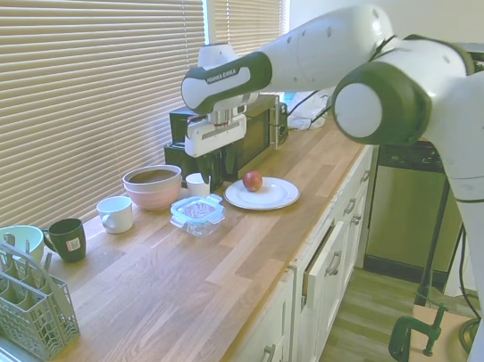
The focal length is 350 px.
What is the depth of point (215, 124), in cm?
87.5
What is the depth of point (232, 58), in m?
0.761
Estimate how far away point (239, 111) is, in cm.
90.0
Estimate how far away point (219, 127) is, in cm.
87.8
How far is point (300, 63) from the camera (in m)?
0.547
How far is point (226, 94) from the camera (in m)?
0.652
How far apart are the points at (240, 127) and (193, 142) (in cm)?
16.7
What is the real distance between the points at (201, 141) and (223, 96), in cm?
21.7
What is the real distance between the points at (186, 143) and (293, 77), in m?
0.363
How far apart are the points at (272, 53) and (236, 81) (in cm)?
8.2
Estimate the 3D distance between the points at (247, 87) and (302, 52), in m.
0.110
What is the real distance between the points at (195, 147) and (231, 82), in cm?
25.3
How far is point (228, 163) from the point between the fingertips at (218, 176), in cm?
4.8
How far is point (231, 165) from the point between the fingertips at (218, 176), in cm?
5.1
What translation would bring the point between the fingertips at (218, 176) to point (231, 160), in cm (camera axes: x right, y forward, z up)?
3.7, -0.1, 4.5
